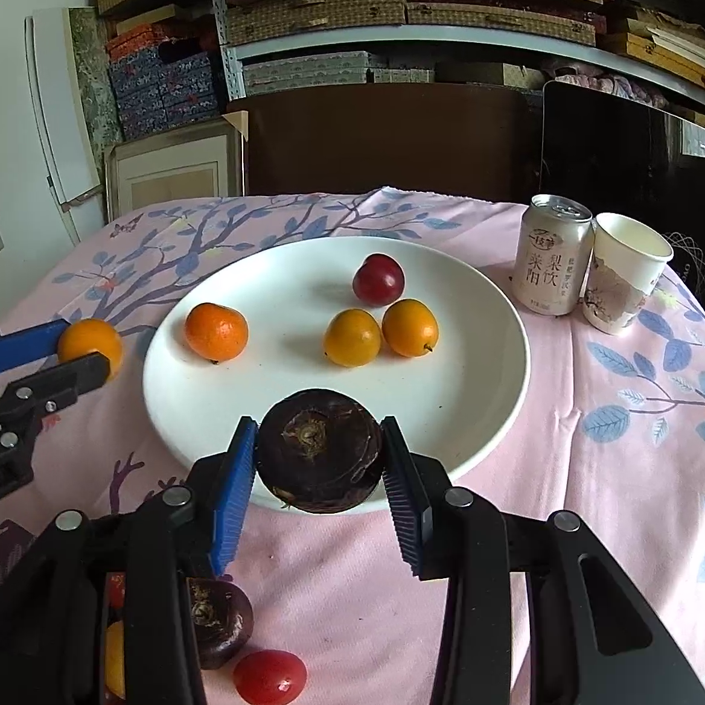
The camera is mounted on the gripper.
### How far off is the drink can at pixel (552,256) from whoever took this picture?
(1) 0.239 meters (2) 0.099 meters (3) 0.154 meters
1

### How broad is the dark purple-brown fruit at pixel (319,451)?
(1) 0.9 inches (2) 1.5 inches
2

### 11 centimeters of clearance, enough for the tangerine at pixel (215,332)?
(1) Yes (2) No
1

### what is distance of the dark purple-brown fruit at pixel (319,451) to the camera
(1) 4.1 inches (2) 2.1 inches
1

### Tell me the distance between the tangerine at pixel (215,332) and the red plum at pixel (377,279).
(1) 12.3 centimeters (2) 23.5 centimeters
1

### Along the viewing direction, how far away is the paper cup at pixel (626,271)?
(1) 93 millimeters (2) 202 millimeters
2

